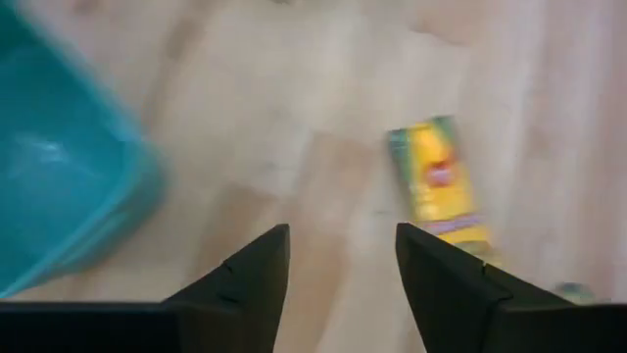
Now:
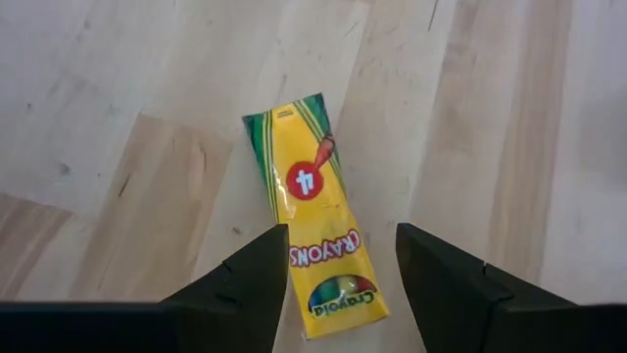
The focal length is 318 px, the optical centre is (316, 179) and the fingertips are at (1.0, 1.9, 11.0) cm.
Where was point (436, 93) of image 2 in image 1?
[522, 116]
